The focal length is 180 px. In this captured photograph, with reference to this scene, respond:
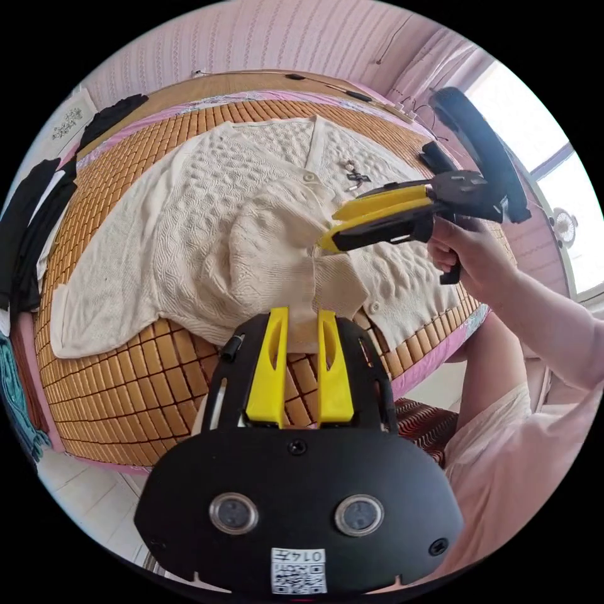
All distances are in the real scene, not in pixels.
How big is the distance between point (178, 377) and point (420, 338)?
0.34m

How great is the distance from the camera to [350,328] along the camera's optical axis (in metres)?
0.10

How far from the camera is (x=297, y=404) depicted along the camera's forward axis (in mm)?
185

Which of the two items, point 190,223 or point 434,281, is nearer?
point 190,223

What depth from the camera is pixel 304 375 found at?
0.634 feet

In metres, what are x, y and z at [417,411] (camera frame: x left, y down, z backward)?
(-0.365, 0.338, -0.450)

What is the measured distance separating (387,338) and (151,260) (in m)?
0.33

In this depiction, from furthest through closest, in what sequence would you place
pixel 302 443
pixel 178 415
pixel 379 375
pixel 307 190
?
pixel 307 190 > pixel 178 415 > pixel 379 375 > pixel 302 443

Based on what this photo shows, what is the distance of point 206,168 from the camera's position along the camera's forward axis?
218 millimetres

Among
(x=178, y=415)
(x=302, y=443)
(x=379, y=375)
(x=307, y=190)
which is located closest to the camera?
(x=302, y=443)

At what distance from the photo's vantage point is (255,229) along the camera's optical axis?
190 mm

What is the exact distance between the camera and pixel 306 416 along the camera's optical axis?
18.4cm

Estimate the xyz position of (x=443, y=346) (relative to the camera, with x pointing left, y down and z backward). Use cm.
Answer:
(-25.2, 7.0, -26.1)

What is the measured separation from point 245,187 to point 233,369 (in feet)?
0.87

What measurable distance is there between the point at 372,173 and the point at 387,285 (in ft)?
0.87

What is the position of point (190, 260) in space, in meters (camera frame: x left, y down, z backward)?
(0.140, -0.057, -0.185)

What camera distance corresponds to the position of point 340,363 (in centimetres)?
8.1

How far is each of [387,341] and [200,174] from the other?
390 mm

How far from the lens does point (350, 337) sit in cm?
9.6

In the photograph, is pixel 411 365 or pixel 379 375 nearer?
pixel 379 375

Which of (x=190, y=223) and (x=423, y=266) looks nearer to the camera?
(x=190, y=223)

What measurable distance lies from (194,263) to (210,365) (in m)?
0.12

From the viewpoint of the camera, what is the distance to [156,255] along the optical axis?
0.18 metres
